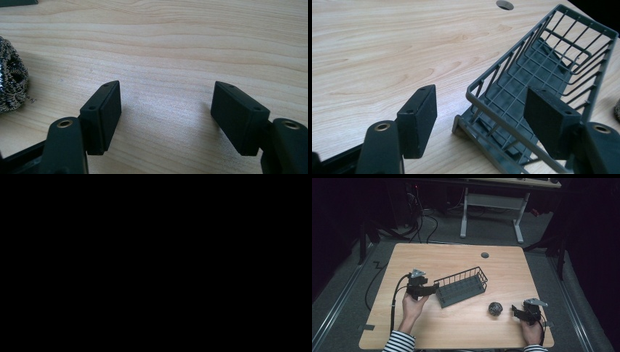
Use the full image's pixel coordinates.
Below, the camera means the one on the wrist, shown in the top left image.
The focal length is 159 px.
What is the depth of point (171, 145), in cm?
9.7
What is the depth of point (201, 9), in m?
0.16
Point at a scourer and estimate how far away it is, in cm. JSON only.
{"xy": [11, 87], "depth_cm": 9.6}
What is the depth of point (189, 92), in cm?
11.5
